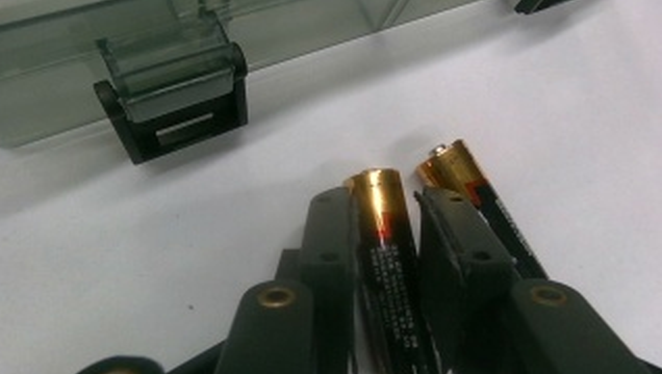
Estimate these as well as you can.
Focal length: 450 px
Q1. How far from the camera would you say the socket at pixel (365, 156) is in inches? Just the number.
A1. No socket visible.

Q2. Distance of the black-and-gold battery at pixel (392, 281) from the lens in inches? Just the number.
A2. 3.6

